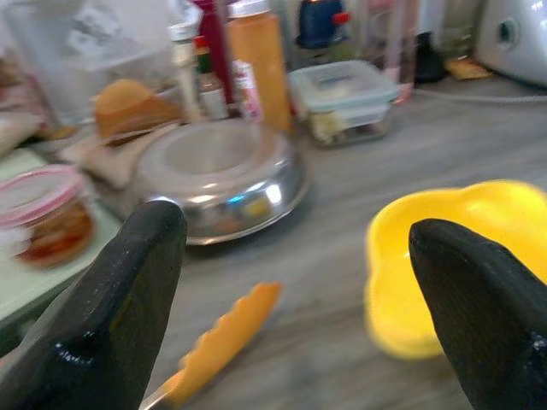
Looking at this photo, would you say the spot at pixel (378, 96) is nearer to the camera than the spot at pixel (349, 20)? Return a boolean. True
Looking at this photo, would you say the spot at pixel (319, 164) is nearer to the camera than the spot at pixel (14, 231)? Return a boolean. False
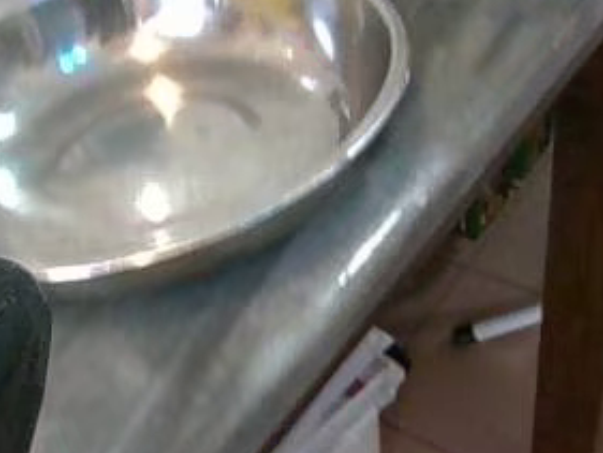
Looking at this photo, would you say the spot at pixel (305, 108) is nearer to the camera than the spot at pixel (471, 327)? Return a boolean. True
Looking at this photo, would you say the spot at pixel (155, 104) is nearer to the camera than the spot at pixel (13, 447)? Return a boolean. False
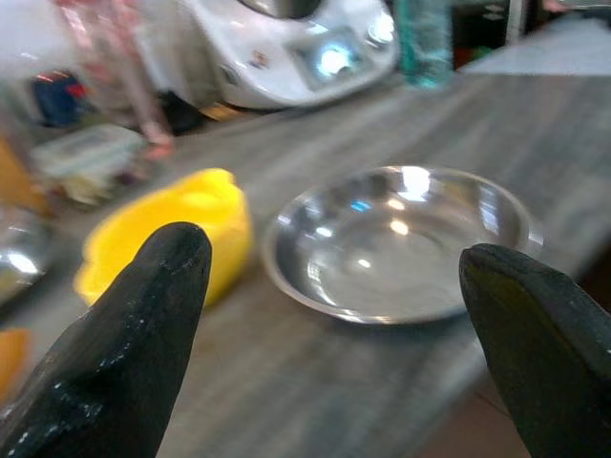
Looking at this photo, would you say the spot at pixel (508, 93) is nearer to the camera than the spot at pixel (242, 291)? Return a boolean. False
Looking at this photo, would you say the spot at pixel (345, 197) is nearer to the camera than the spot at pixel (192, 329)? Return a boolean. False
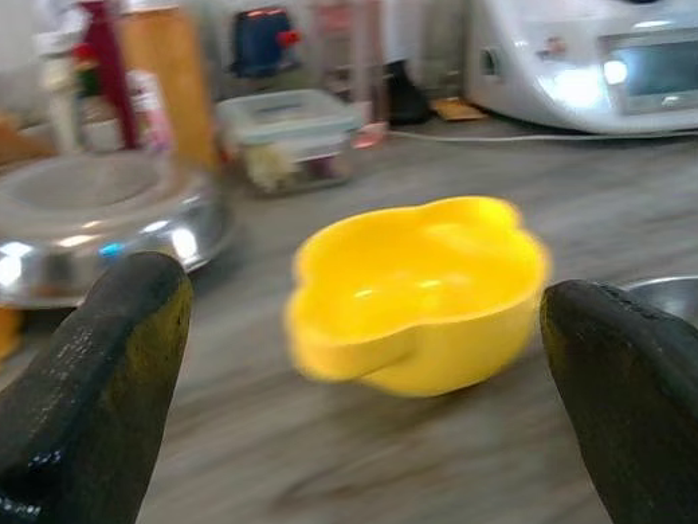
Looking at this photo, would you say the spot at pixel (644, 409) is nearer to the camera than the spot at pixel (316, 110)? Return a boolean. True
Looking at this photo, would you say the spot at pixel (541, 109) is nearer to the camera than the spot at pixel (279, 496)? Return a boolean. False
